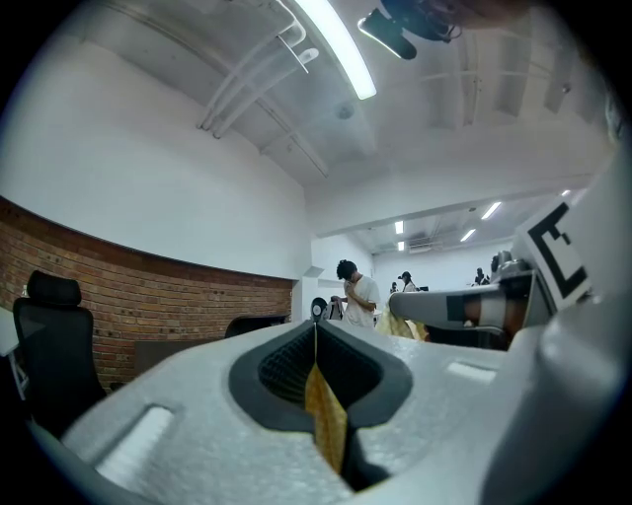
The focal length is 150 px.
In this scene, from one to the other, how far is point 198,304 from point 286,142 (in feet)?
7.207

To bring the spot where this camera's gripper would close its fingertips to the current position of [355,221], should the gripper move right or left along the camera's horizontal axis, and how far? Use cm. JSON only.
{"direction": "right", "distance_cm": 57.1}

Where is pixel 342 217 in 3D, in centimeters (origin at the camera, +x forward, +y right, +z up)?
(220.2, 40.3, 47.3)

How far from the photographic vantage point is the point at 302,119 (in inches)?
62.76

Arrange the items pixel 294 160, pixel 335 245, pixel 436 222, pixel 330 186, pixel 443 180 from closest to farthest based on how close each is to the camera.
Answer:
pixel 443 180, pixel 294 160, pixel 330 186, pixel 335 245, pixel 436 222

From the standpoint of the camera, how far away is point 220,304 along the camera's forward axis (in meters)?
1.303

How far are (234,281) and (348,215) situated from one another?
1739 millimetres

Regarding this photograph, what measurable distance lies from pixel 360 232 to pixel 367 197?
2757 millimetres

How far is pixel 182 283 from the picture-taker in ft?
3.368

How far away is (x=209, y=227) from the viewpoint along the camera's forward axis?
120.8cm

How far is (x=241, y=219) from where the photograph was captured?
1.519 meters

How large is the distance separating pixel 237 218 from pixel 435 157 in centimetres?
270.5

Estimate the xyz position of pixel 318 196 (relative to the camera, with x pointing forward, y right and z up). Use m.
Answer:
(2.523, 0.052, 0.910)

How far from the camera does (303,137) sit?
1876 mm

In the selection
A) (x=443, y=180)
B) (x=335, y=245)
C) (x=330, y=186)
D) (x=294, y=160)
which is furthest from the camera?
(x=335, y=245)

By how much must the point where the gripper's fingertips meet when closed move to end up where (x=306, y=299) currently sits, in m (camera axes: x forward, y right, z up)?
(2.074, -0.142, -0.717)

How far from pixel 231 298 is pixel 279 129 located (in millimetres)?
2112

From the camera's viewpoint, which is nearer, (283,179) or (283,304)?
(283,304)

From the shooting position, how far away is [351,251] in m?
4.460

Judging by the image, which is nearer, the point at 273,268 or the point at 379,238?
the point at 273,268

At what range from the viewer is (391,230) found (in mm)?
4544

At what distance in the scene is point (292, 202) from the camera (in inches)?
93.31

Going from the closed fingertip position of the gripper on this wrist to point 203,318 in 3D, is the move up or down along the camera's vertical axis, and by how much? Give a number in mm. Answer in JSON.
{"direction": "down", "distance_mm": 599}

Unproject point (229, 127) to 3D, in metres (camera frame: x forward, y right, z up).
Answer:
(1.410, -1.079, 1.526)

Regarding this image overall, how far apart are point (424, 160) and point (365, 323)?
2.314 metres

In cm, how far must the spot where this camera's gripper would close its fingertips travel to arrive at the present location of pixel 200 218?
149.8

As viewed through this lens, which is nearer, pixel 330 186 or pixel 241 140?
pixel 241 140
